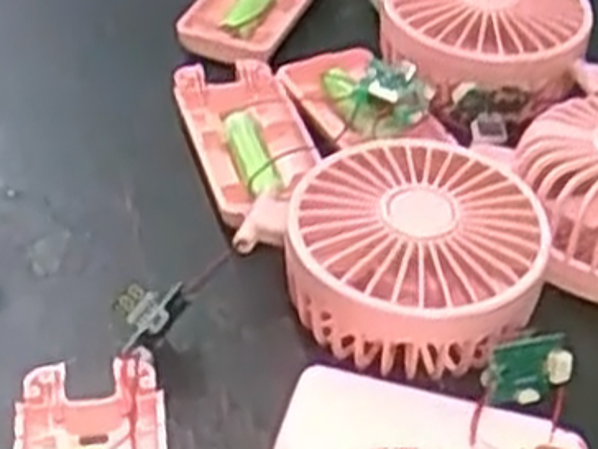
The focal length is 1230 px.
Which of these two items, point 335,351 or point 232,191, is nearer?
point 335,351

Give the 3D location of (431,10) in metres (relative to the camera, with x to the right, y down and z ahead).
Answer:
(0.057, -0.092, 0.531)

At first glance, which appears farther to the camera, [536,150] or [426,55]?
[426,55]

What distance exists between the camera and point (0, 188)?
48.3 cm

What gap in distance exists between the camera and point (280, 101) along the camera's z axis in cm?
50.5

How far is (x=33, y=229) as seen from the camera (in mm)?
469

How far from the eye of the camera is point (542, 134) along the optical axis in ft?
1.50

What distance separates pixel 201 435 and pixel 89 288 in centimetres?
7.5

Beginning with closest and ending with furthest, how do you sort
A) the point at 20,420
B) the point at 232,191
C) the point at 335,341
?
the point at 20,420 < the point at 335,341 < the point at 232,191

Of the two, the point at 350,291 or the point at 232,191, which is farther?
the point at 232,191

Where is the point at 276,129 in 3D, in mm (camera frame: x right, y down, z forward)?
(-9, -39, 503)

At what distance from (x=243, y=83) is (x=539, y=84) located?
0.12 metres

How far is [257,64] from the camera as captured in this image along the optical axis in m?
0.53

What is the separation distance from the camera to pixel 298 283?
1.376ft

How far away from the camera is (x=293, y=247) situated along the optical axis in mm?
411

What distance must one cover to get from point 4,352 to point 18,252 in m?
0.05

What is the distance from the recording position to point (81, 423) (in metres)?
0.39

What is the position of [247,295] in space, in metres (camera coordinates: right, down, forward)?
(-0.018, 0.025, 0.436)

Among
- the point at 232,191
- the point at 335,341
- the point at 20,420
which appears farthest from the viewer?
the point at 232,191

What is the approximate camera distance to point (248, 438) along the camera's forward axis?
1.291ft

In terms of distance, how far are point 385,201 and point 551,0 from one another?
0.507ft

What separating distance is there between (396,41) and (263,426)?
192 millimetres
